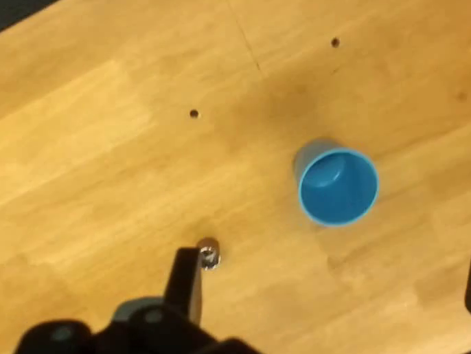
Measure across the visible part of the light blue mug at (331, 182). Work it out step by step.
True size ≈ 8.7 cm
Opposite edges: (297, 189), (377, 173)
Size in pixels = √((377 − 297)² + (189 − 173)²) = 82 px
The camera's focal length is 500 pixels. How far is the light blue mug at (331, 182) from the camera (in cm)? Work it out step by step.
Depth = focal length × true size / size in pixels = 500 × 8.7 / 82 = 53.0 cm
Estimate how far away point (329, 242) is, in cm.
59.0
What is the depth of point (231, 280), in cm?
59.9
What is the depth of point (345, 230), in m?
0.586
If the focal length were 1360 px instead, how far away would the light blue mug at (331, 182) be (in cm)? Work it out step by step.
Depth = focal length × true size / size in pixels = 1360 × 8.7 / 82 = 144.3 cm
